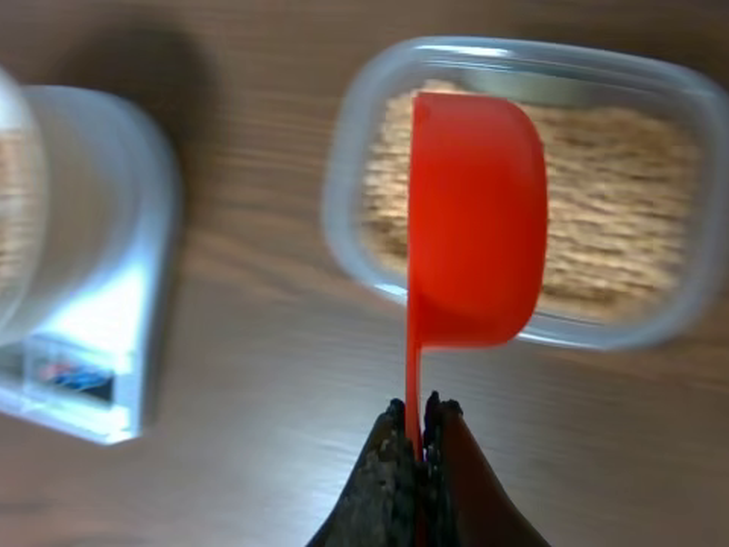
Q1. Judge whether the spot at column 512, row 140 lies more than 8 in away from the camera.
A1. No

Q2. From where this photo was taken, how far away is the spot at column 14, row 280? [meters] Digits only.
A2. 0.243

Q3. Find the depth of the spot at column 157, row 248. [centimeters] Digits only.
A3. 32.3

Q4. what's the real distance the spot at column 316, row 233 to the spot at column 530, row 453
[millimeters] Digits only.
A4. 177

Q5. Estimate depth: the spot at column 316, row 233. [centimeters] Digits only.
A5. 30.5

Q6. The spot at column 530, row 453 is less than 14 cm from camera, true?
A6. No

